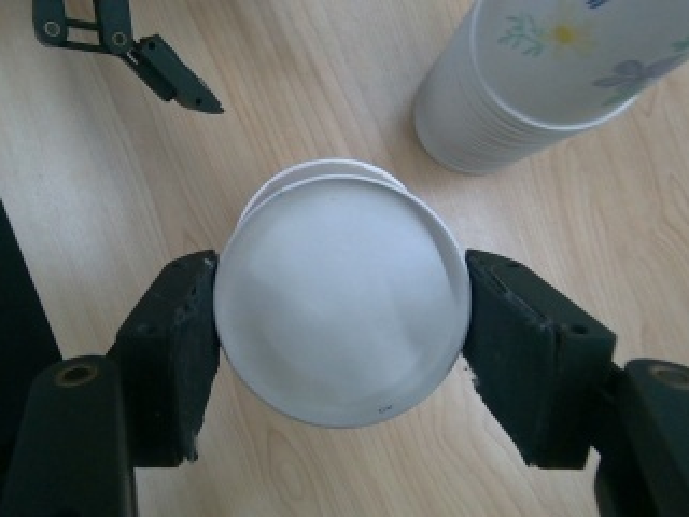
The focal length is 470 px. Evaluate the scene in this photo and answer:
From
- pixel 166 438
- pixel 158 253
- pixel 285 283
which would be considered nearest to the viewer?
pixel 166 438

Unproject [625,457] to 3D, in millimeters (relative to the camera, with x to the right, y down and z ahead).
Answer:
(37, 26, 65)

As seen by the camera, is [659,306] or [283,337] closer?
[283,337]

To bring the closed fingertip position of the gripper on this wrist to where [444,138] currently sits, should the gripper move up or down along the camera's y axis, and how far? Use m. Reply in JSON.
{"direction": "up", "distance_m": 0.069}

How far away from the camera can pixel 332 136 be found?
282mm

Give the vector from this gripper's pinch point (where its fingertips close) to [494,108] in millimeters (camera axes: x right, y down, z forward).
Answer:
(62, -66, 81)

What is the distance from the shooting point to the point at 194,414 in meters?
0.076

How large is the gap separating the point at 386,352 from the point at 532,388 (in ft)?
0.089

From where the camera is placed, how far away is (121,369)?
65mm

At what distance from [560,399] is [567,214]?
0.245 meters

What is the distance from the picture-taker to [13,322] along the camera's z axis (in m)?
0.307

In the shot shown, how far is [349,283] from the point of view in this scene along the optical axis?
0.091 m

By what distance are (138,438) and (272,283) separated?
0.036 metres

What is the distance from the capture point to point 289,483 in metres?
0.280

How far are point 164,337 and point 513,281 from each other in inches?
2.43

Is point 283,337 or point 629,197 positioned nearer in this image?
point 283,337

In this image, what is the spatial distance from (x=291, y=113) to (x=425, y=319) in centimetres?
21.8

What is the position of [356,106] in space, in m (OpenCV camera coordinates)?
(0.007, -0.091, 0.283)

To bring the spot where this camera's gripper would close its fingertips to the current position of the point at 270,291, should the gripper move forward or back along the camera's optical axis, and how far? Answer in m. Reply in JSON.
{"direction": "back", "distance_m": 0.023}

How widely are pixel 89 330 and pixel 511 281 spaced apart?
26.6cm

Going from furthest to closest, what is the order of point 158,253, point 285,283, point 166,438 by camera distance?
point 158,253
point 285,283
point 166,438

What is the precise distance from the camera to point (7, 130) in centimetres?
27.0

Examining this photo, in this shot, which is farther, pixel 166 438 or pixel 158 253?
pixel 158 253

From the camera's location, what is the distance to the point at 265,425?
0.279m

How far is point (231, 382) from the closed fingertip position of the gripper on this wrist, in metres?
0.190

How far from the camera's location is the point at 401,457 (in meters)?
0.284

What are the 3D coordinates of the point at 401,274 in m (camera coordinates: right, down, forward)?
(0.011, 0.003, 0.092)
